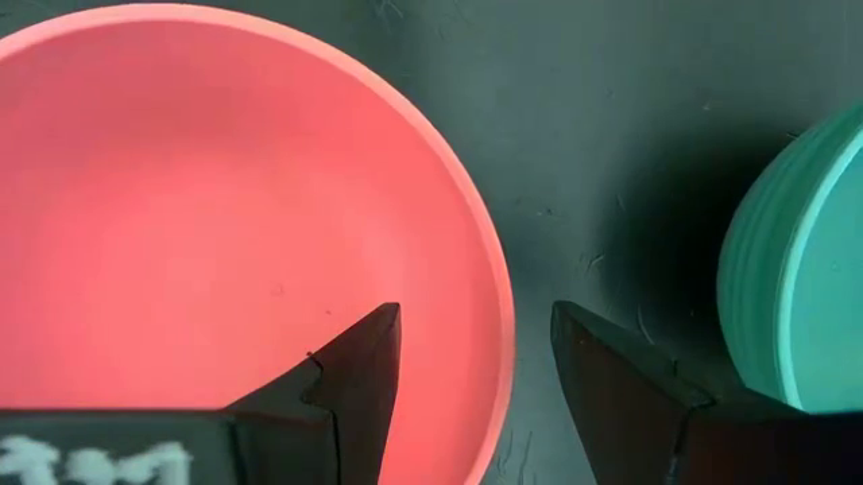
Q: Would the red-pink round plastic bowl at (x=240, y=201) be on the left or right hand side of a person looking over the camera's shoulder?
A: left
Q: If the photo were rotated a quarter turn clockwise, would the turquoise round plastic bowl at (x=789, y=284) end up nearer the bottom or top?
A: bottom
